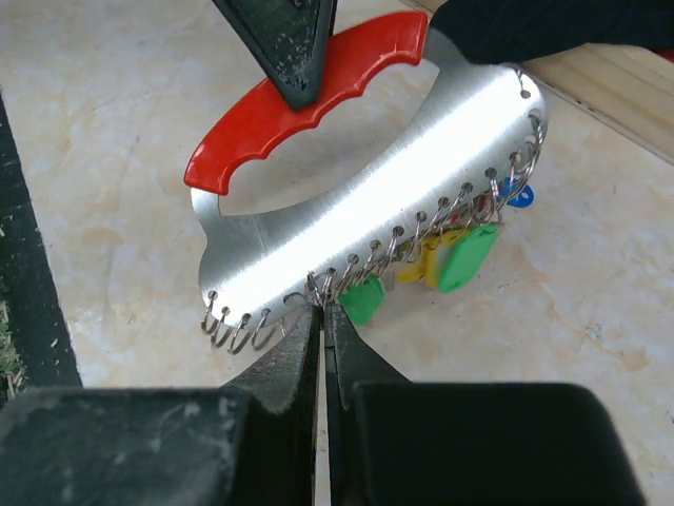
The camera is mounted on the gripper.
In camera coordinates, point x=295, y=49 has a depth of 15.1cm.
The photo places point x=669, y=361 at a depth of 24.3cm.
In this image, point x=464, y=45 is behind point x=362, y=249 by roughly 15.5cm.
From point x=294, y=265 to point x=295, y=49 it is 8.0cm.
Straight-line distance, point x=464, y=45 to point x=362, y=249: 23.7cm.
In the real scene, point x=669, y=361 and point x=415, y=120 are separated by 22.1cm, point to point.
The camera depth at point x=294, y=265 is 15.9cm.
